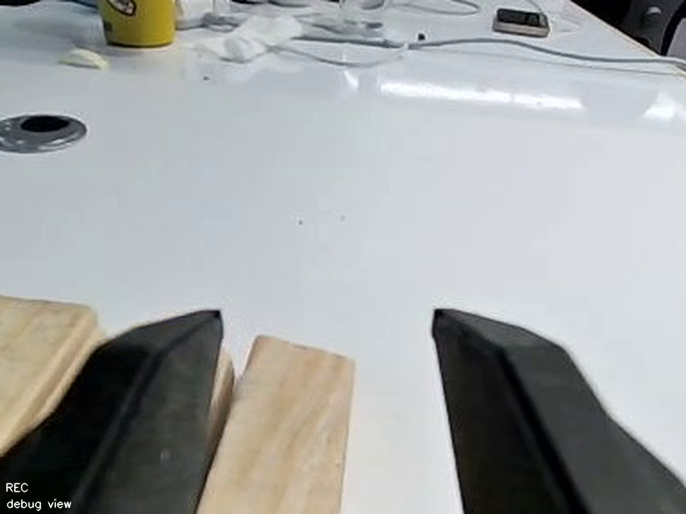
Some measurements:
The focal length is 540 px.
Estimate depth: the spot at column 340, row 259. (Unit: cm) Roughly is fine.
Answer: The camera is 26 centimeters from the spot at column 340, row 259.
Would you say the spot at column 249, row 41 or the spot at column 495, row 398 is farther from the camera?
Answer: The spot at column 249, row 41 is more distant.
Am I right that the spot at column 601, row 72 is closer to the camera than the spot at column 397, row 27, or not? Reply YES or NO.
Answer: YES.
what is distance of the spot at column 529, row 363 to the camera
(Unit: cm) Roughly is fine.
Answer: Looks like 7 centimeters.
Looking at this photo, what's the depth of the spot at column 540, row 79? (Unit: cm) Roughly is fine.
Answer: That's 58 centimeters.
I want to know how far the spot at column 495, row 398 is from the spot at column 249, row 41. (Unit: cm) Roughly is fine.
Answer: About 56 centimeters apart.
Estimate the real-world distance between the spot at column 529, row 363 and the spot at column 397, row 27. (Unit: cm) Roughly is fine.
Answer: About 72 centimeters.
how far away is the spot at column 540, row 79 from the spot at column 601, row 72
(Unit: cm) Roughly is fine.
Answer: It comes to 9 centimeters.
